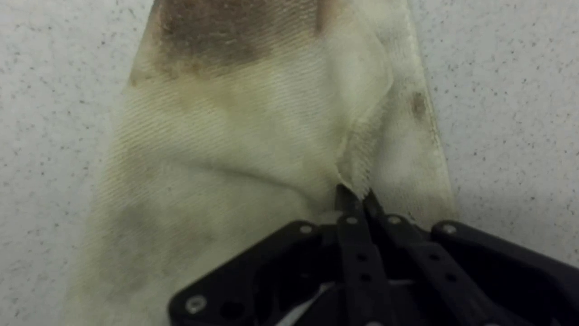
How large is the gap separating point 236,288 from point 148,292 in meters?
0.118

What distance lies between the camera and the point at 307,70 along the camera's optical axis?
0.540 ft

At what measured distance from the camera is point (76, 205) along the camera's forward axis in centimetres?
17.5

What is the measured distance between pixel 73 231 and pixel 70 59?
0.089 m

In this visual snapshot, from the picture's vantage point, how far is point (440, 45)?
0.562 ft

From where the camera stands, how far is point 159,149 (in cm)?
16.6

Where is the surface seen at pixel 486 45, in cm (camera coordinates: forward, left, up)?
(17.3, -10.3, 6.1)

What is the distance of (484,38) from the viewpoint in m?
0.172

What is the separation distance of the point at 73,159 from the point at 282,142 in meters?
0.108

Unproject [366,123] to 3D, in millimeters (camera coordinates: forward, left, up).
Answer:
(166, -38, 20)

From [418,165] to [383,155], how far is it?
0.070 ft

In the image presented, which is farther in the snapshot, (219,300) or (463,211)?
(463,211)

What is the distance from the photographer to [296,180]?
0.174 m

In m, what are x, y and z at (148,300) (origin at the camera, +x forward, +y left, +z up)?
(0.185, 0.079, -0.076)

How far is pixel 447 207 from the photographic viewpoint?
188 millimetres

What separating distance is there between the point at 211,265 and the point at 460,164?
0.151 m

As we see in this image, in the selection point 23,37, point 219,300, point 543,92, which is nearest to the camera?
point 219,300

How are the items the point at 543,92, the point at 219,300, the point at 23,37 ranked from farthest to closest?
1. the point at 543,92
2. the point at 23,37
3. the point at 219,300

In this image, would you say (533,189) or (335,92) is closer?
(335,92)

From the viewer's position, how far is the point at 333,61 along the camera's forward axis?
0.165 m

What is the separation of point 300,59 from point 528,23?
0.396 feet

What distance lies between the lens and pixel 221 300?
3.44 inches
